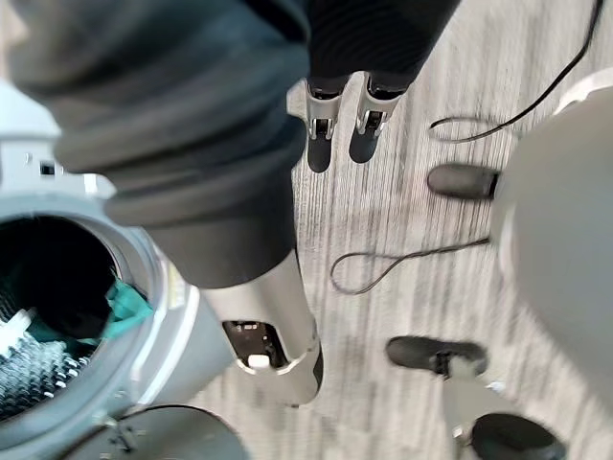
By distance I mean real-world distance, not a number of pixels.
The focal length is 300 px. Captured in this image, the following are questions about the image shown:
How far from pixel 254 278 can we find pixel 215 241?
0.014 m

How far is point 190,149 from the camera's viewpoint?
0.054m

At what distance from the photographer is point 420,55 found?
0.097 m

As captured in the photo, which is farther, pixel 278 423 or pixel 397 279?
pixel 278 423

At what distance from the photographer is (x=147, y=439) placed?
1.490ft

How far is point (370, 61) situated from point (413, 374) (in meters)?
0.673

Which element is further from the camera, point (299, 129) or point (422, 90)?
point (422, 90)

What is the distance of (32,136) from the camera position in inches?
12.60

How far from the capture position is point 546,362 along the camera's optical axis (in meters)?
0.549

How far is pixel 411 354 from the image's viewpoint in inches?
23.73

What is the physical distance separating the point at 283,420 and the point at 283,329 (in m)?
0.808

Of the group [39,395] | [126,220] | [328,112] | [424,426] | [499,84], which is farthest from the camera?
[424,426]

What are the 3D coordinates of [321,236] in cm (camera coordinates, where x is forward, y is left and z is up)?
(67.0, -6.7, 1.9)

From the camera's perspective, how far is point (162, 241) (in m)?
0.067

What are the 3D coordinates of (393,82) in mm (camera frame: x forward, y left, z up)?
(123, -41, 65)

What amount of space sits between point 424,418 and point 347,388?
167 millimetres

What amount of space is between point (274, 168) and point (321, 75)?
61 mm

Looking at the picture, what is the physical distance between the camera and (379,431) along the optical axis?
679 millimetres

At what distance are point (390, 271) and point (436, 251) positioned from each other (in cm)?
9.6

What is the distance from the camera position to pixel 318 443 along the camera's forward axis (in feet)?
2.439

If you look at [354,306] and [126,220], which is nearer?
[126,220]

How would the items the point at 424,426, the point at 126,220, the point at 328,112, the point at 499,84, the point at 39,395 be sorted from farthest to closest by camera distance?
the point at 424,426, the point at 499,84, the point at 39,395, the point at 328,112, the point at 126,220

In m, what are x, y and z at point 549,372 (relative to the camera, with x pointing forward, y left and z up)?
(0.550, -0.471, -0.233)
